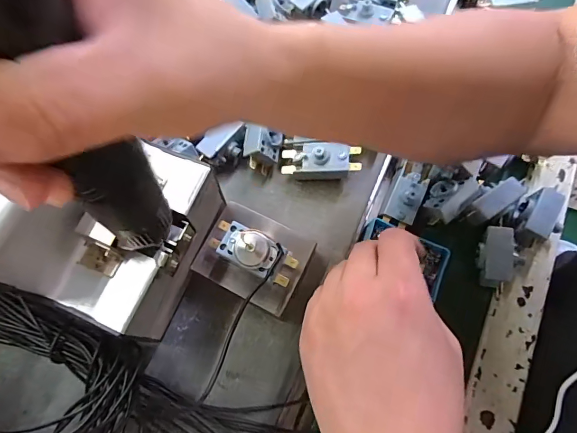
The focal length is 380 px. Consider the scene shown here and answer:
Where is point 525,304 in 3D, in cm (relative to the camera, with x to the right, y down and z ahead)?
(19.9, 7.4, 34.2)

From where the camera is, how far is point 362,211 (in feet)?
1.116

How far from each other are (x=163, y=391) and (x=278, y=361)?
90 millimetres

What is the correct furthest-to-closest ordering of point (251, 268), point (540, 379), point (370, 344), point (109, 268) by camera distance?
1. point (540, 379)
2. point (251, 268)
3. point (109, 268)
4. point (370, 344)

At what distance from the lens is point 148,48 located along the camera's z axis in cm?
9.4

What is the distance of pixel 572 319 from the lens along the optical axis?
32.5 cm

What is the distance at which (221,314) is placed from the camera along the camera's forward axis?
1.005 feet

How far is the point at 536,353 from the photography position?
337 mm

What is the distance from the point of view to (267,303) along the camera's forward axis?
0.936 feet

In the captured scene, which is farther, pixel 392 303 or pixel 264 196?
pixel 264 196

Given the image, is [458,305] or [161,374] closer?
[161,374]

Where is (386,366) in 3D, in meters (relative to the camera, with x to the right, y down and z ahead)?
(0.045, 0.069, 0.180)

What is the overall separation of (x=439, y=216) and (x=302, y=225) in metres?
0.120

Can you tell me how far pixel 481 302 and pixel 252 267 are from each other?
0.757ft

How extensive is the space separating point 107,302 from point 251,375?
125mm

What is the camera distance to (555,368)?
324 millimetres

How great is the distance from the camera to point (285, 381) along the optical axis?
0.957 ft

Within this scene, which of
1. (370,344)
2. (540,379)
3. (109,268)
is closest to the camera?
(370,344)

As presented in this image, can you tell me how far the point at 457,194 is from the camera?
1.154 feet

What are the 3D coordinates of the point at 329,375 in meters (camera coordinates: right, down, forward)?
(0.020, 0.080, 0.192)

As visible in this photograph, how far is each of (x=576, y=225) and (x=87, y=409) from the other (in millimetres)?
554

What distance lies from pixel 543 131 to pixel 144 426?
0.330m

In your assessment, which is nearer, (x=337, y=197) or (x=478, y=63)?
(x=478, y=63)
